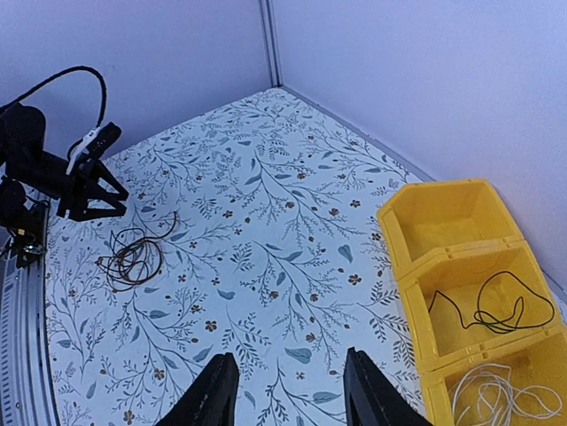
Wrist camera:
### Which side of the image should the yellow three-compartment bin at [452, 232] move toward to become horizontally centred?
Left

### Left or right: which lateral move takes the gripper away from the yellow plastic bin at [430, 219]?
Left

